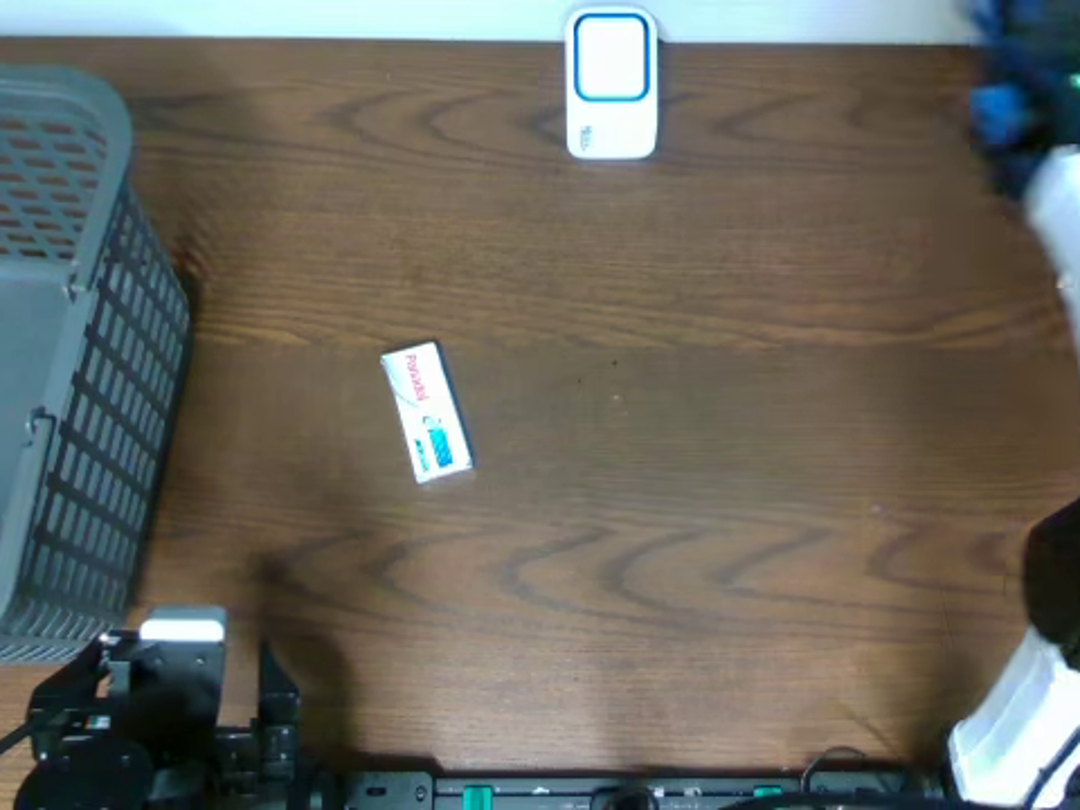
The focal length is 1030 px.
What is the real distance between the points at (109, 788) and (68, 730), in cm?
11.3
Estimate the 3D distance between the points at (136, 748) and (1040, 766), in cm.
50.4
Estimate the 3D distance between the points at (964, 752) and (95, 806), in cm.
51.9
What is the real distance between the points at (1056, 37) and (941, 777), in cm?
48.2
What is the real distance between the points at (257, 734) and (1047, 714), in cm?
43.6
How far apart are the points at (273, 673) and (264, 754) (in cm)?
4.7
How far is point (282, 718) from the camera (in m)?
0.598
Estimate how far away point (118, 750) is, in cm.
46.3
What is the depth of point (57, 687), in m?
0.558
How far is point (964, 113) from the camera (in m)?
0.621
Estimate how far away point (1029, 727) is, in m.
0.586
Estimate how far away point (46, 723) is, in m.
0.558
